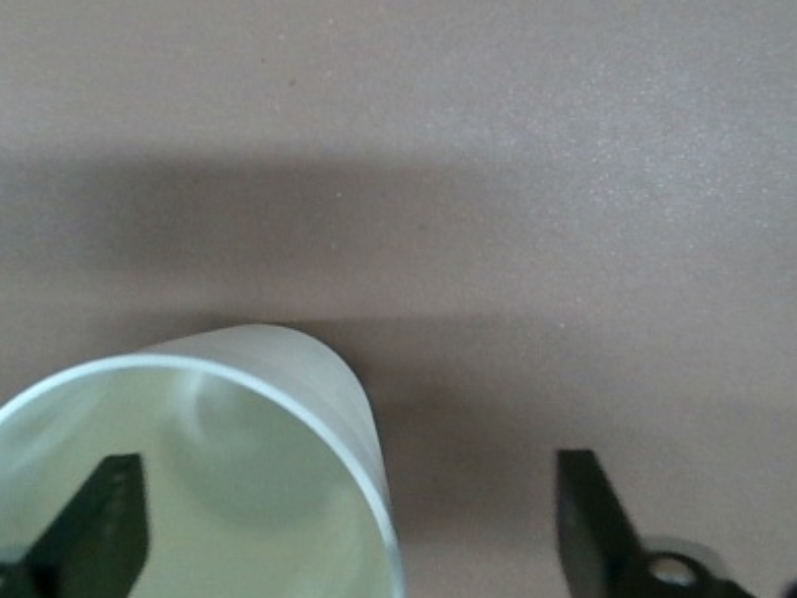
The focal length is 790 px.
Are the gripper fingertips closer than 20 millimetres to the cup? Nope
